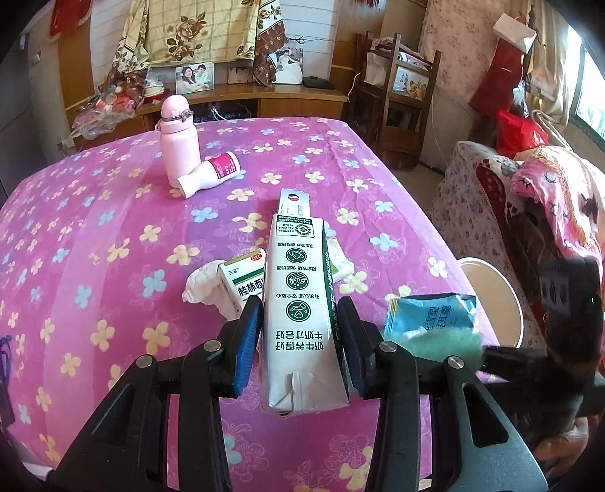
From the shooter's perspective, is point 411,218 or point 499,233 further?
point 499,233

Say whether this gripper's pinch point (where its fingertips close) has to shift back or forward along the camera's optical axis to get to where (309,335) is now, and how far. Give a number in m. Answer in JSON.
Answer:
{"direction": "back", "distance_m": 0.030}

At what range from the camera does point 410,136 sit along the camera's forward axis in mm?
1263

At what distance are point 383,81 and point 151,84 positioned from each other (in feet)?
4.613

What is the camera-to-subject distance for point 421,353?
0.531 feet

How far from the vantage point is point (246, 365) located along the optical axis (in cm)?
8.0

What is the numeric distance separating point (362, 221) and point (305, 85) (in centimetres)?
141.9

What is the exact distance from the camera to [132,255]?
0.270m

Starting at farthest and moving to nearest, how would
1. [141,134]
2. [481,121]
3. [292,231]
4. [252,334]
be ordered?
[481,121]
[141,134]
[292,231]
[252,334]

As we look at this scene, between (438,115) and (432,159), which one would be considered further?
(432,159)

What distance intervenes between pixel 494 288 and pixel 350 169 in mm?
478

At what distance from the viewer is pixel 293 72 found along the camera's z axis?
125.3cm

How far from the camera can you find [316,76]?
4.383 feet

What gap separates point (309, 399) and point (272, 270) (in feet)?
0.221

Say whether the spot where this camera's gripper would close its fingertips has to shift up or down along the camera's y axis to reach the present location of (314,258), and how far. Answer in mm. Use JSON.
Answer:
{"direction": "up", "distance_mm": 29}

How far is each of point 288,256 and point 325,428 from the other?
17.1 centimetres

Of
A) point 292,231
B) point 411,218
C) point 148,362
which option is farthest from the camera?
point 411,218

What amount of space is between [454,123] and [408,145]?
1.449 ft

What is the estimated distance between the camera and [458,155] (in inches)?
29.83

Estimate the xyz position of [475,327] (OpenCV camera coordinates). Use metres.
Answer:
(0.247, 0.113, 0.244)

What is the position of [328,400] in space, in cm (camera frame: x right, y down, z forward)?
(1.2, 6.3, 8.1)

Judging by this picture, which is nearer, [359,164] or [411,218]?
[411,218]

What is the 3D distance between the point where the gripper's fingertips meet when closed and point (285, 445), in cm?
14.6

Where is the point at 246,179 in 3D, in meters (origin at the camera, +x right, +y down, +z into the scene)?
(-0.097, -0.124, 0.405)

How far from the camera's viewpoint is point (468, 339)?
14.9 cm

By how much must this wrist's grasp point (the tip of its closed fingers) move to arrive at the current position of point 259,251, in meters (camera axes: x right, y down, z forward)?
(-0.040, -0.030, 0.101)

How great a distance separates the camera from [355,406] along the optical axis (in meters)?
0.184
